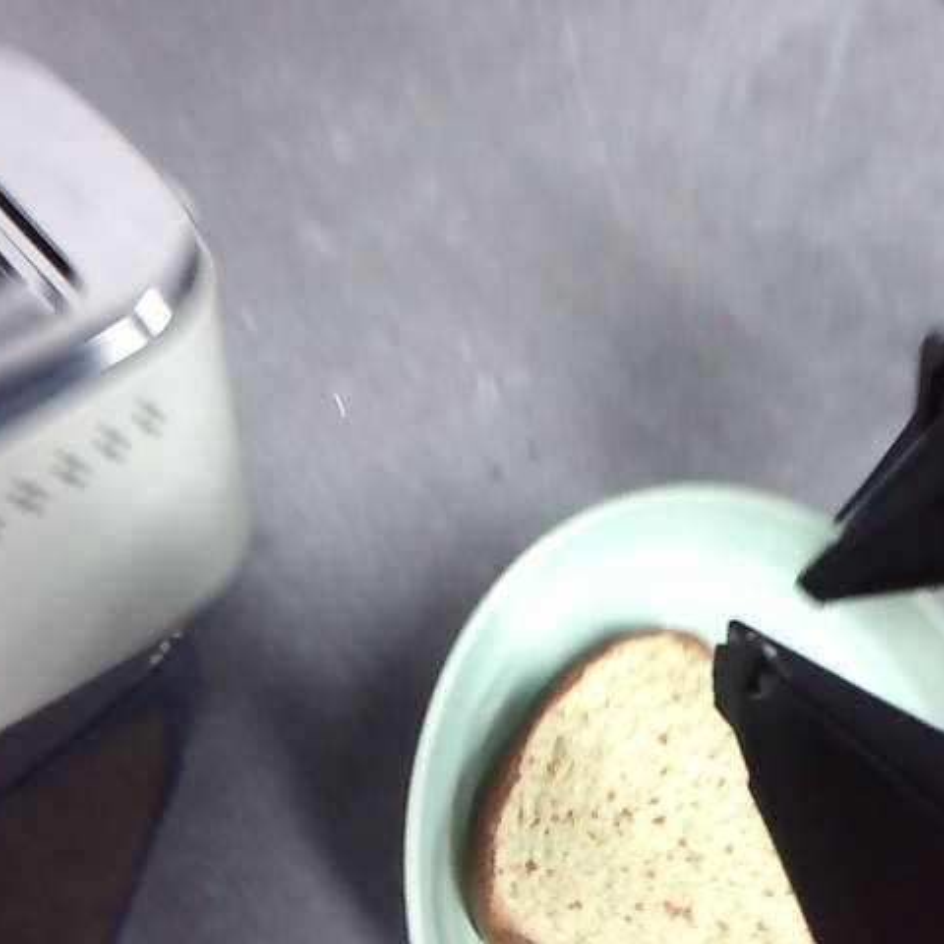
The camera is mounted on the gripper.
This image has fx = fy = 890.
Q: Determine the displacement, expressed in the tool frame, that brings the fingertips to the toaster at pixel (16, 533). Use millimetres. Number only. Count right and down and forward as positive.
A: -127, 34, 119
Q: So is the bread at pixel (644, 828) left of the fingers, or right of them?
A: right
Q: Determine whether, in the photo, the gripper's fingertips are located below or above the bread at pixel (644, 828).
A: Above
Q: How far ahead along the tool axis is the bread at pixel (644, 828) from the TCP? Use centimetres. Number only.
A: 8.6
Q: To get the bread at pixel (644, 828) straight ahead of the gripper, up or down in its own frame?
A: down
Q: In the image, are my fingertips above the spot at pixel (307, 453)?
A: No
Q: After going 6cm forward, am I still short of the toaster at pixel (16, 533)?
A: Yes
